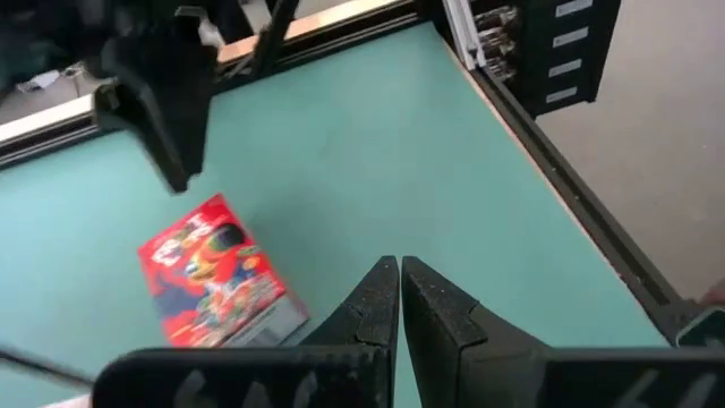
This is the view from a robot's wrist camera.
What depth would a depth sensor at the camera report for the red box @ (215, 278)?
I'd say 9.1 in.
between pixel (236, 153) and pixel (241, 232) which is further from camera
My answer is pixel (236, 153).
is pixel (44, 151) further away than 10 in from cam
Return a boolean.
True
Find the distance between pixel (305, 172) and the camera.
Looks like 13.1 in.
